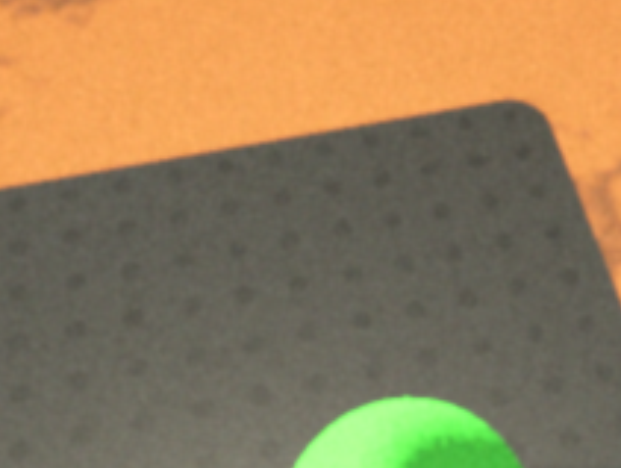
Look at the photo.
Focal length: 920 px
### For this image, is pixel [301, 278] less than 4 inches away from the camera? Yes or no?
No

### What's the depth of pixel [578, 378] in this frame in inches? Roughly is fine.
9 inches

### How far away does pixel [45, 7] sit from the point where this was shot in inches? Roughly is fine.
12 inches

### What's the depth of pixel [587, 181] in this frame in inches? Roughly is fine.
10 inches

### dist pixel [578, 378] to pixel [45, 7] in inches? Roughly is fine.
8 inches

### How far is pixel [301, 278] located from pixel [587, 181] in inches? Roughly is fine.
3 inches

